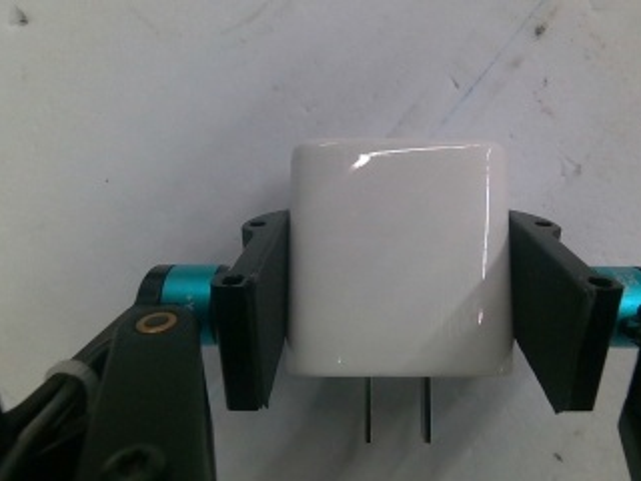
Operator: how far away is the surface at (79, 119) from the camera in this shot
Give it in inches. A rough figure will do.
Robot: About 5 inches
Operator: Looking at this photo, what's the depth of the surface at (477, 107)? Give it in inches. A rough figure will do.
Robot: About 5 inches
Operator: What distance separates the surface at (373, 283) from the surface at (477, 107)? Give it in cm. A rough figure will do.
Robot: About 6 centimetres
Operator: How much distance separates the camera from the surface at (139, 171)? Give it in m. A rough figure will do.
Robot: About 0.12 metres
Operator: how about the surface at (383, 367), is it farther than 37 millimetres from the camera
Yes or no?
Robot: Yes
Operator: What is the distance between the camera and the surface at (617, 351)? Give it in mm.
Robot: About 92 millimetres
